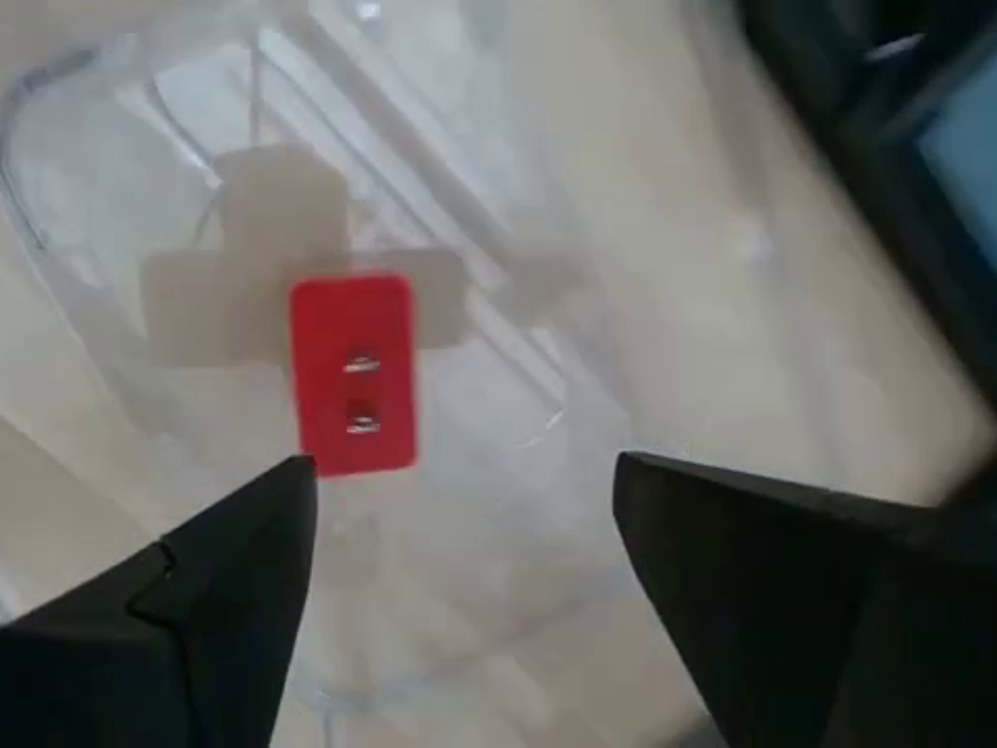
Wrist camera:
width (the red block) (centimeters):
2.7
length of the red block (centimeters):
4.6
the red block depth estimate (centimeters):
15.3
